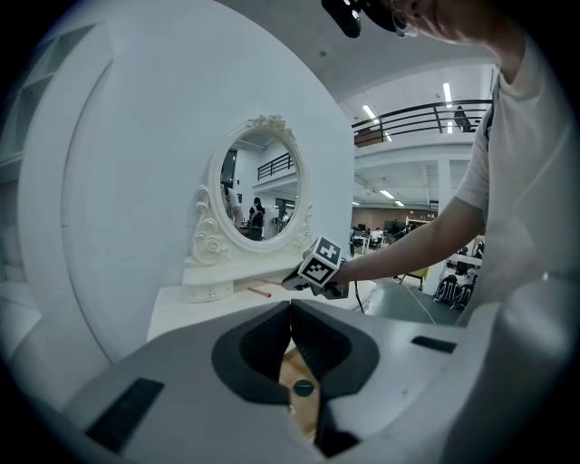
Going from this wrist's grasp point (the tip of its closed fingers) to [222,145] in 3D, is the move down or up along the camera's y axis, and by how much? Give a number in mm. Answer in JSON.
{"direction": "up", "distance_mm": 432}

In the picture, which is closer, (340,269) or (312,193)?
(340,269)

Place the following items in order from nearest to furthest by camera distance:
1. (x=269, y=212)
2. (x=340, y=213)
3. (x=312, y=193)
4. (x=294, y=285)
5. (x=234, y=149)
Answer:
1. (x=294, y=285)
2. (x=234, y=149)
3. (x=269, y=212)
4. (x=312, y=193)
5. (x=340, y=213)

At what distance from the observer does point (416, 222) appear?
414.0 centimetres

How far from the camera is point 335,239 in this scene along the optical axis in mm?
1077

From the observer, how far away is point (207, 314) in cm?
37.2

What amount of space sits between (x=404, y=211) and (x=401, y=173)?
2362 millimetres

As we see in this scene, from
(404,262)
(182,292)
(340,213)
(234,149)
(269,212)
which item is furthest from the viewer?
(340,213)

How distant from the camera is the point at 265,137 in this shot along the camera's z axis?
0.624 metres

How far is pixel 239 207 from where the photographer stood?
61.9 centimetres

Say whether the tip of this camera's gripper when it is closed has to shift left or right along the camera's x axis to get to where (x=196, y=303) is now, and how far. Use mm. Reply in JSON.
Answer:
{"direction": "left", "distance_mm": 342}

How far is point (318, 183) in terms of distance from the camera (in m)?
0.872

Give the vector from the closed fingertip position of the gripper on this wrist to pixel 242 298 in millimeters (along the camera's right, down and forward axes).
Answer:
(-188, 201, 384)

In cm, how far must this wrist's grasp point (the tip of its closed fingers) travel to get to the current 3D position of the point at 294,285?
25.3

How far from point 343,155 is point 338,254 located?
110.0 centimetres

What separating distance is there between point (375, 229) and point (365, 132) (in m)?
3.464

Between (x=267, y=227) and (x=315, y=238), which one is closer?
(x=267, y=227)

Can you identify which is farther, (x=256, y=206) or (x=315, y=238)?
(x=315, y=238)

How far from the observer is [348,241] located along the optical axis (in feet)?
4.015

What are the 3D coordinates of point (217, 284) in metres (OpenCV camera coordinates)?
(-0.257, 0.182, 0.448)

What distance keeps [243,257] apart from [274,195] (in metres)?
0.363

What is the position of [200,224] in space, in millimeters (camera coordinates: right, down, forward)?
(-349, -37, 494)

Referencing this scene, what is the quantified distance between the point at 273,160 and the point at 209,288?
674mm

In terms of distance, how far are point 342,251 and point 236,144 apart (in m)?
0.627

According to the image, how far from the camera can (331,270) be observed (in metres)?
0.266

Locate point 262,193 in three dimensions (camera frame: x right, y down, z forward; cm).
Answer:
(-13.4, -20.6, 68.2)

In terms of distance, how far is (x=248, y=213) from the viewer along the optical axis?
650mm
